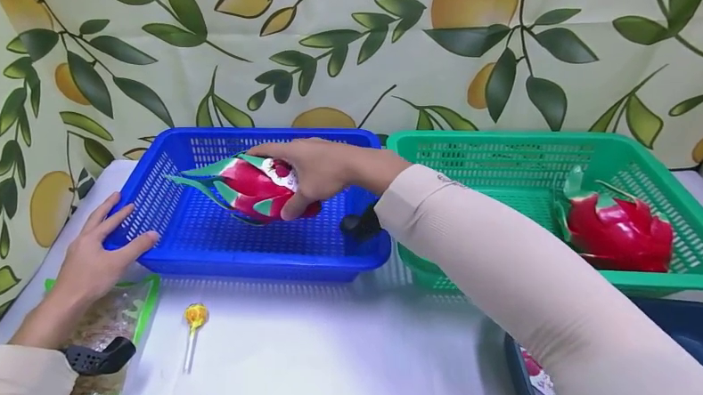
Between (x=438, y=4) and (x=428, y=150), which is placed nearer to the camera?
(x=438, y=4)

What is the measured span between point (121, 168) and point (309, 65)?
1.311 feet

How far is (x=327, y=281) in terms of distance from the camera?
565 millimetres

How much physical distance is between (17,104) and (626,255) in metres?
0.72

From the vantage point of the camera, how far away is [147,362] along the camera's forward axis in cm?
47.8

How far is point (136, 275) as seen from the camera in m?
0.52

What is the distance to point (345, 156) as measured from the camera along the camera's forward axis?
41.6 cm

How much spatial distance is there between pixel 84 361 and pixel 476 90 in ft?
1.93

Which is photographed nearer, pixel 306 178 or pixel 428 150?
pixel 306 178

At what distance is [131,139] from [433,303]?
22.17 inches

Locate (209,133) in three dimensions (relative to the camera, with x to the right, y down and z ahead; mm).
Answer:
(-233, -117, 651)

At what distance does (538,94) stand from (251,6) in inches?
16.84

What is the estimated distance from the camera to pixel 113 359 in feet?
1.33

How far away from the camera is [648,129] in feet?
2.17

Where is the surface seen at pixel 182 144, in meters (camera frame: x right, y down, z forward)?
(-0.272, -0.094, 0.634)

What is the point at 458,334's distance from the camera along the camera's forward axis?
52.7 cm

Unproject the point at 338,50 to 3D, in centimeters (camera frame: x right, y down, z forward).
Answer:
(-1.7, -22.5, 55.1)

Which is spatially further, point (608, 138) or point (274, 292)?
point (608, 138)

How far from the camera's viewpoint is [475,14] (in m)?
0.51

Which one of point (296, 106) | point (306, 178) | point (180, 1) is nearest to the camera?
point (306, 178)

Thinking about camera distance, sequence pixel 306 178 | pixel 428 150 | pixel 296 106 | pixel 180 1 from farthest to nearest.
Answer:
pixel 428 150, pixel 296 106, pixel 180 1, pixel 306 178

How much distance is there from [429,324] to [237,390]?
233mm

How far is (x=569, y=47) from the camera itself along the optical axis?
560mm
